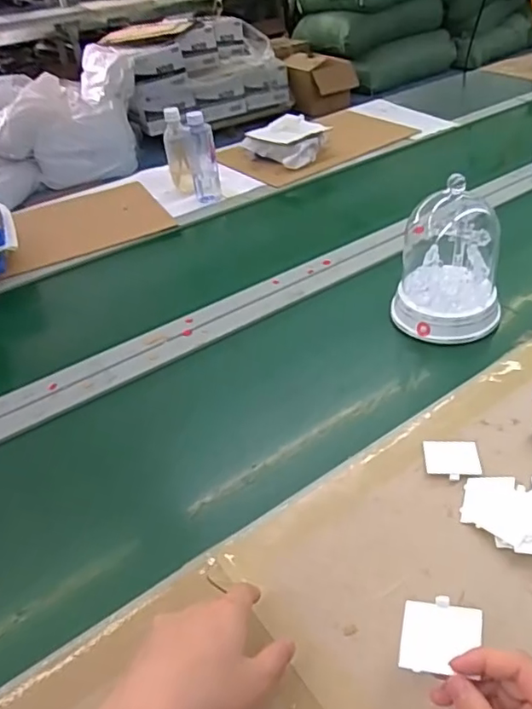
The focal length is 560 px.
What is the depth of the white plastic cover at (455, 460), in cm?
60.3
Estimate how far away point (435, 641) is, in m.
0.40
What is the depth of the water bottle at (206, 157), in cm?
118.8
